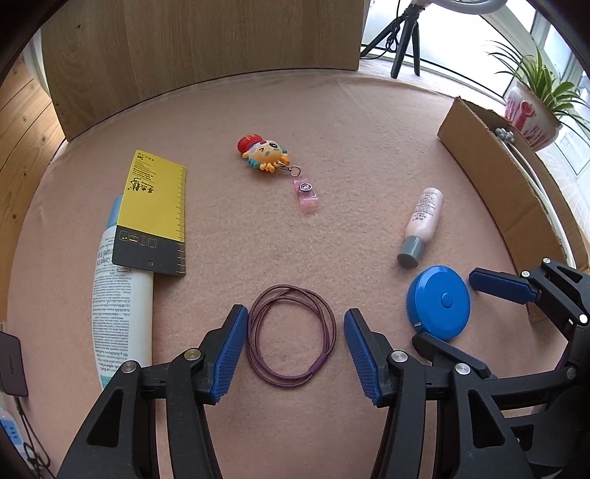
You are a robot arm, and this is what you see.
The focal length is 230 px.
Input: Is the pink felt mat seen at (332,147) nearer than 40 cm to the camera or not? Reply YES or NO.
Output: YES.
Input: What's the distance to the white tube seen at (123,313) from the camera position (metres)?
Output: 0.09 m.
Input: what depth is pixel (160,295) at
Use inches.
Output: 5 in.
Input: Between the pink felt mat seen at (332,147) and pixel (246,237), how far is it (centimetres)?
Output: 11 cm.
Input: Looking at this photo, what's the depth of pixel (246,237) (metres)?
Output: 0.14 m.
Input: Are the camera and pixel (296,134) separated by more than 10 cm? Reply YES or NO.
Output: YES.
